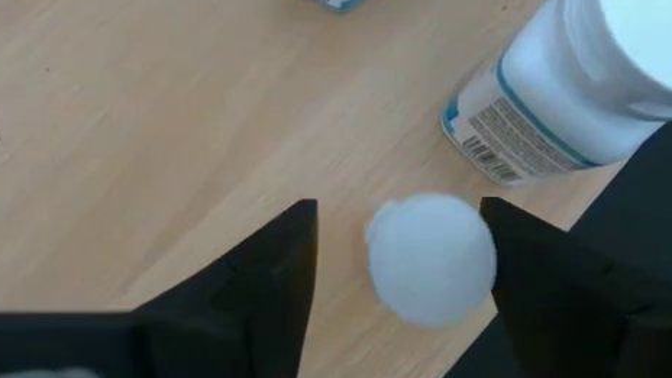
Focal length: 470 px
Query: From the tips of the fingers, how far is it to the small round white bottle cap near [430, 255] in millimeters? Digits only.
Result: 21
